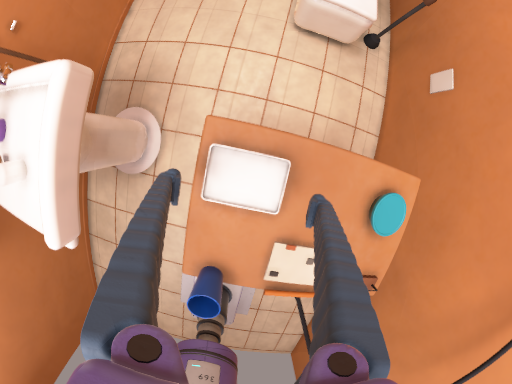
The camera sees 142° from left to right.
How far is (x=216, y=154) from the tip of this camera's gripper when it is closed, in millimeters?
162

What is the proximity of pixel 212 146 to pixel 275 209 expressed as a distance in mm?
192

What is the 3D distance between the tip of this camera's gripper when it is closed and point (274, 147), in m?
0.17

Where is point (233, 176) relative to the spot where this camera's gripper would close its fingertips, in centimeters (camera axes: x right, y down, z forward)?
(-3.1, -3.9, 13.3)

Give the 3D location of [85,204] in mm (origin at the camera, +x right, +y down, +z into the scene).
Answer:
(-1303, 96, 1204)

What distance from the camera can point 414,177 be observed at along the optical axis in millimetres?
457

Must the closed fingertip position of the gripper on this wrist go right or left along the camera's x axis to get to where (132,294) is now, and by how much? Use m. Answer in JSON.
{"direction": "left", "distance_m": 0.026}

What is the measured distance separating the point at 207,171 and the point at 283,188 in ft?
0.54

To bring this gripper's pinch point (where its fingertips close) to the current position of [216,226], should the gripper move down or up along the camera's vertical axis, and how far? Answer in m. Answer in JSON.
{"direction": "down", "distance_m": 0.072}

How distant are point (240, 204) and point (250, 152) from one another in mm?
114

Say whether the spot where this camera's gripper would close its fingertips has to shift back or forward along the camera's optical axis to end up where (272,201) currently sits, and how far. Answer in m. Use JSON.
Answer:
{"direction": "forward", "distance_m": 0.149}

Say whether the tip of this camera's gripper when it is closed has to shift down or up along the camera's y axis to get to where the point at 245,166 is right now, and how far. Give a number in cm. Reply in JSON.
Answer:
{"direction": "up", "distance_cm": 6.0}

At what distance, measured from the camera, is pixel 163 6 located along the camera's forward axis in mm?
943

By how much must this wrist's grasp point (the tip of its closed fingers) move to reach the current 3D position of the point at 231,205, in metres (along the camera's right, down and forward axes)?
(-0.035, 0.022, 0.131)

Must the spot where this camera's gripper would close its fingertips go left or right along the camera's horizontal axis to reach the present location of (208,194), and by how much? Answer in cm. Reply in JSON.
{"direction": "left", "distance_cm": 8.7}

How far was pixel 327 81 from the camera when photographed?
1.13 meters

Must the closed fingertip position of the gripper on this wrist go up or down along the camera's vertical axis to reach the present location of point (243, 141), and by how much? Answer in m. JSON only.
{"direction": "up", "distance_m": 0.112}

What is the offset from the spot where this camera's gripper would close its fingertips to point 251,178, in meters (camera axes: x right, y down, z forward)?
(0.007, -0.035, 0.136)

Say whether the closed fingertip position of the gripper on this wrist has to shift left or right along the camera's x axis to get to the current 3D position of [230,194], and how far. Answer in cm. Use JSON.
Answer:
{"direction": "left", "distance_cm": 3.8}

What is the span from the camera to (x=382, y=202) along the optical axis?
0.43 meters
